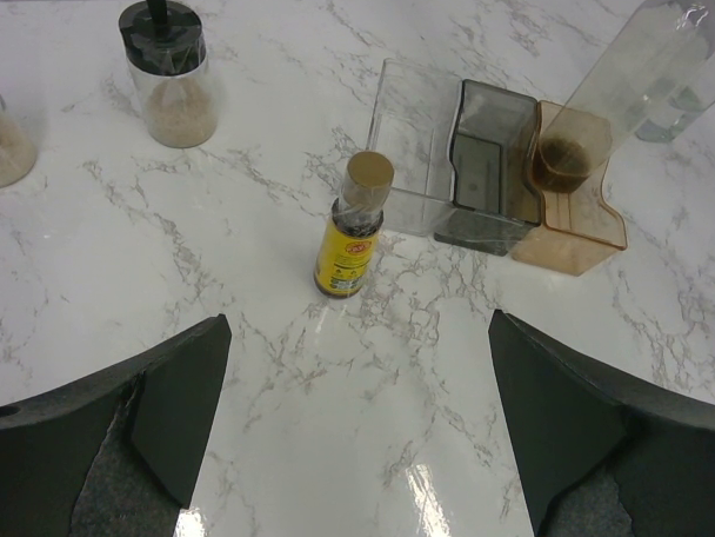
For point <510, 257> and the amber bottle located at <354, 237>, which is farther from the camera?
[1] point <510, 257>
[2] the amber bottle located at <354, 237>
[1]
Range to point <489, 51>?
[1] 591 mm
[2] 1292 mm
[1]
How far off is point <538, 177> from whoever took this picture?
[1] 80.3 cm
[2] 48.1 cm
[2]
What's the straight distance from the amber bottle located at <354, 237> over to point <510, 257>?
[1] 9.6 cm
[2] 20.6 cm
[2]
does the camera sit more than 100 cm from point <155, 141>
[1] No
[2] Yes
[1]
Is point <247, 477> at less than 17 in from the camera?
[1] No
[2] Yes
[2]
